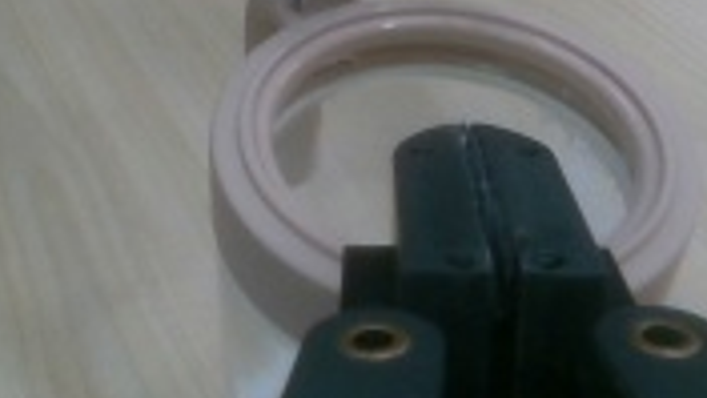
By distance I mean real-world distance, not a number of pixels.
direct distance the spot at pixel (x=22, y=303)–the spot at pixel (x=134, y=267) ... 3 cm.
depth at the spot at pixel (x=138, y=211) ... 25 cm.
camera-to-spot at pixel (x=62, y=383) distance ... 21 cm.
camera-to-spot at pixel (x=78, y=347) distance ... 22 cm.
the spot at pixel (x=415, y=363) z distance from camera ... 7 cm.
